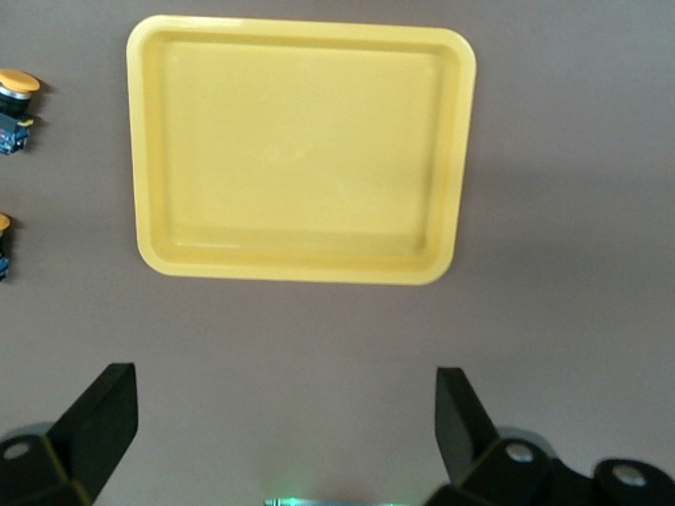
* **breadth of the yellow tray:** 0.332 meters.
